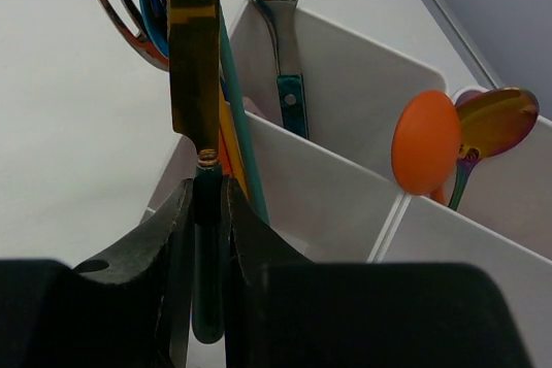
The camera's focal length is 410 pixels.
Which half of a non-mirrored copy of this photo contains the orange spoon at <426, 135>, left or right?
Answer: right
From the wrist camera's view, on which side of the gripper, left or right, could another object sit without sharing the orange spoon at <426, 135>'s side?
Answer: left
